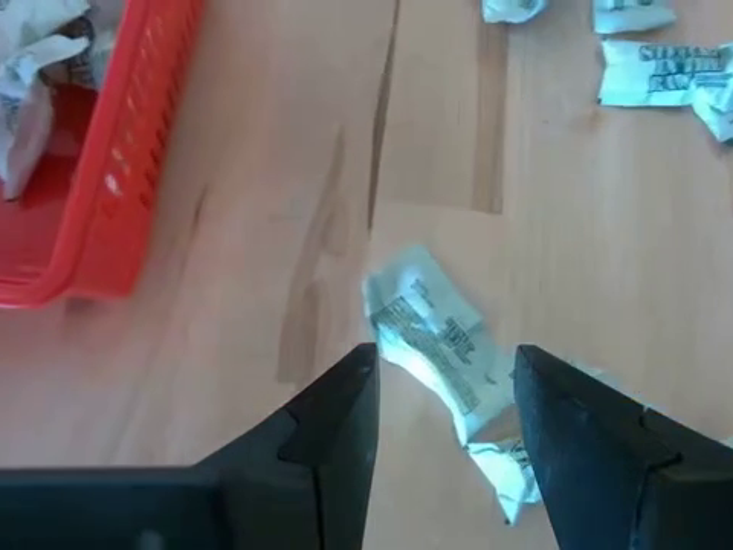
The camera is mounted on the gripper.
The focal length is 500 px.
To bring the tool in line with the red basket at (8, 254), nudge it left.
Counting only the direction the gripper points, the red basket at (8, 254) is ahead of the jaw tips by 1.7in.
